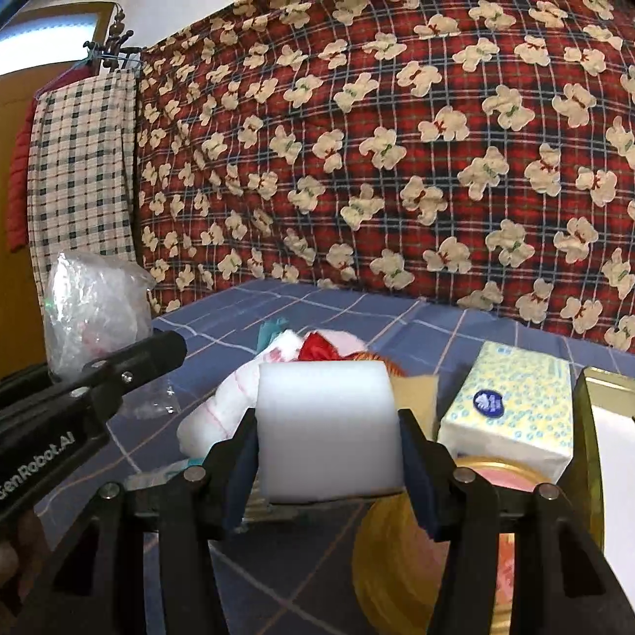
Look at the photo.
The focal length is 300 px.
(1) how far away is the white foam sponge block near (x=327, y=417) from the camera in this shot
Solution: About 10.8 cm.
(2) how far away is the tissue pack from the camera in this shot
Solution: About 16.5 cm.
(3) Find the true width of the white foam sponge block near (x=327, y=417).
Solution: About 5.2 cm.
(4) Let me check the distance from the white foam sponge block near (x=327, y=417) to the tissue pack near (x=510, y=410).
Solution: About 13.2 cm.
